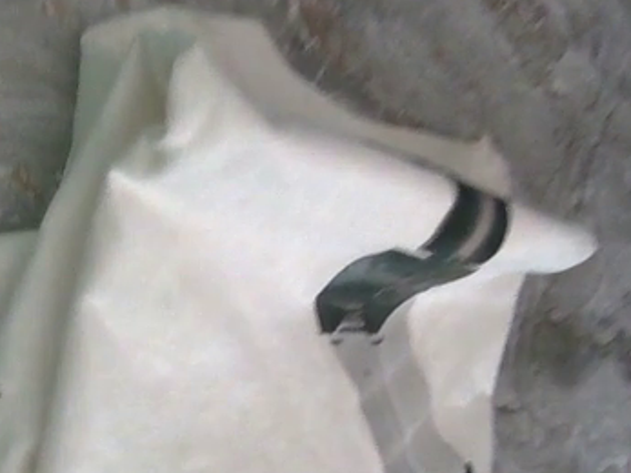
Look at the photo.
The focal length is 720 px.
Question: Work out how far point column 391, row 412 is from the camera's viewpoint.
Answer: approximately 11.7 in

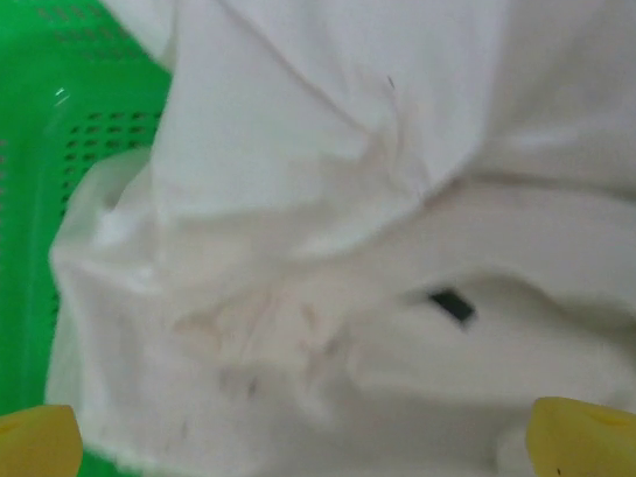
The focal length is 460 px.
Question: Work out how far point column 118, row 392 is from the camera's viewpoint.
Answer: approximately 6.4 in

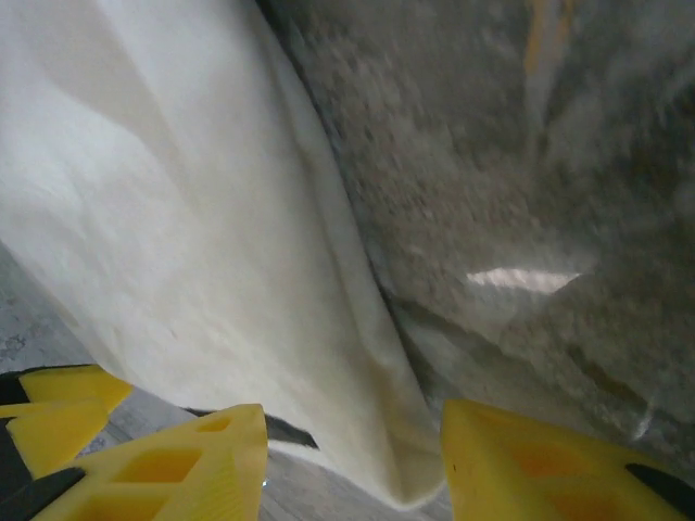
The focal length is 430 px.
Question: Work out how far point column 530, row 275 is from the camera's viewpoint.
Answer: approximately 2.8 in

